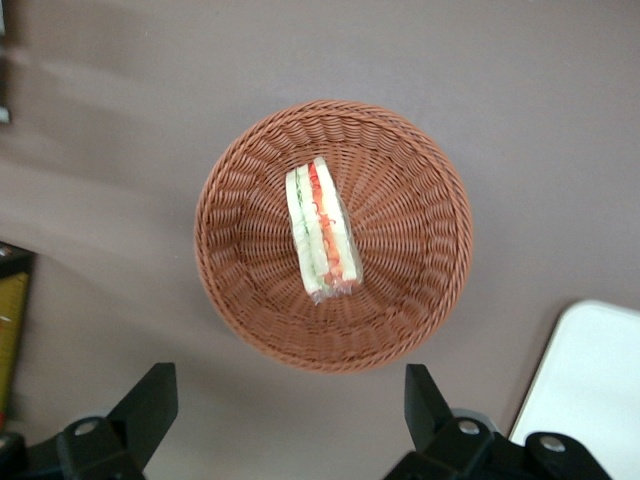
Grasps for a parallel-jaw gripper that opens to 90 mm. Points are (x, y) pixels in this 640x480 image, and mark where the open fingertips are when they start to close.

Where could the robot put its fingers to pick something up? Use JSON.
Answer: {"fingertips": [[283, 266], [365, 225]]}

